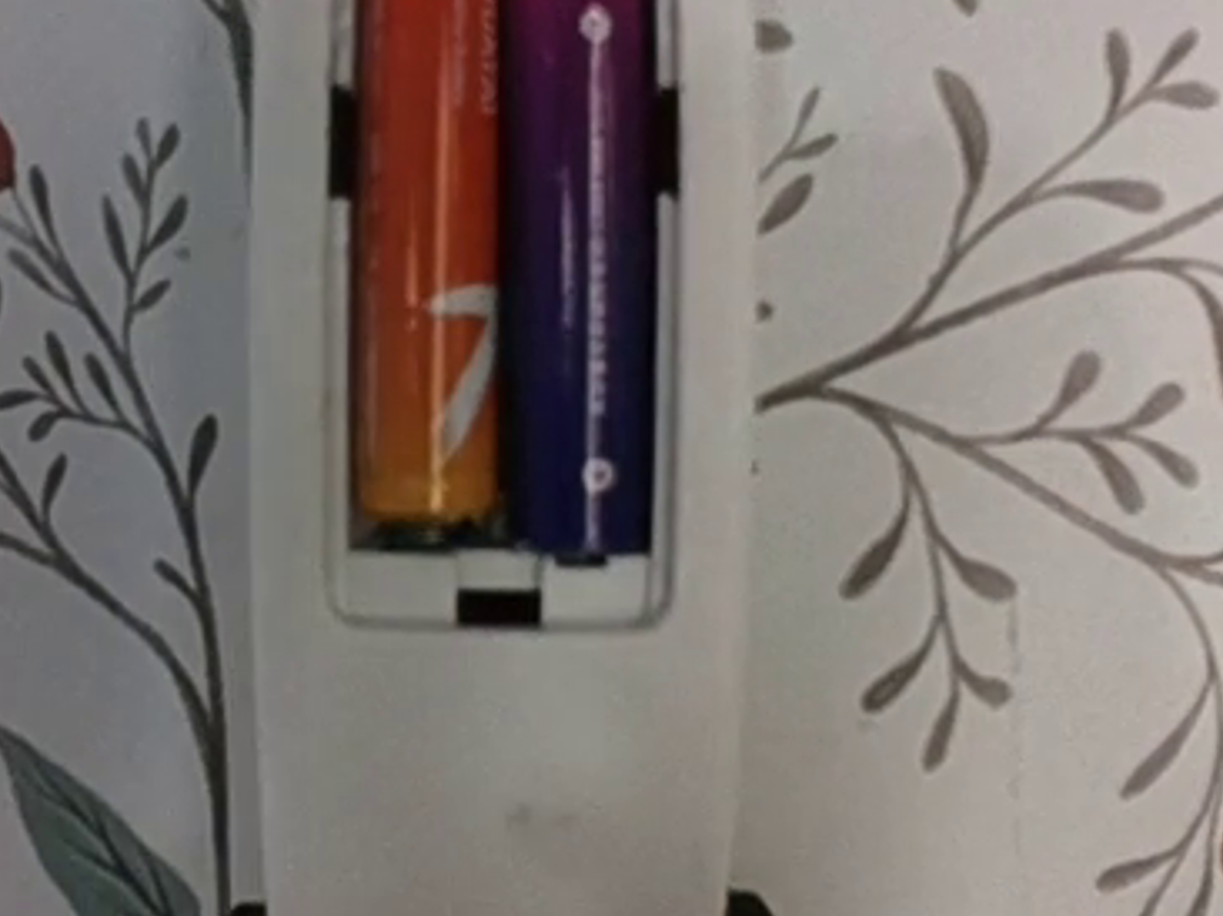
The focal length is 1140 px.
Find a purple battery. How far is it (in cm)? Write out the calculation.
Position in the image: (583, 255)
Opposite edges: (506, 245), (656, 245)
Size in the image = 656 - 506 = 150 px
Real size ~ 1.0 cm
Depth = focal length * real size / size in the image = 1140 * 1.0 / 150 = 7.6 cm
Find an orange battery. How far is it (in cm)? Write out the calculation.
Position in the image: (426, 45)
Opposite edges: (355, 232), (499, 232)
Size in the image = 499 - 355 = 144 px
Real size ~ 1.0 cm
Depth = focal length * real size / size in the image = 1140 * 1.0 / 144 = 7.9 cm
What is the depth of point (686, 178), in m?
0.076
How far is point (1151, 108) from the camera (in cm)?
9.2
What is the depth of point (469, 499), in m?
0.079
